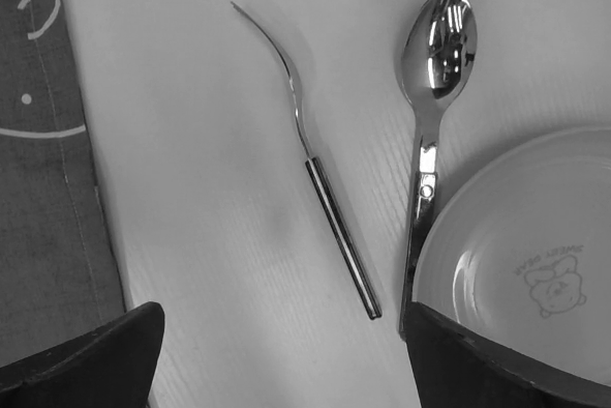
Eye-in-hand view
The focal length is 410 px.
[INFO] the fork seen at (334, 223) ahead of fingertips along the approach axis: 0.102 metres.
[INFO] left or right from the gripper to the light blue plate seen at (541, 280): Right.
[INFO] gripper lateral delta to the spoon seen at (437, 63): Right 0.086 metres.
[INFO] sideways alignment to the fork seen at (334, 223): Right 0.031 metres.
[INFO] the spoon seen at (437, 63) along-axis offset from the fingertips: 0.146 metres.
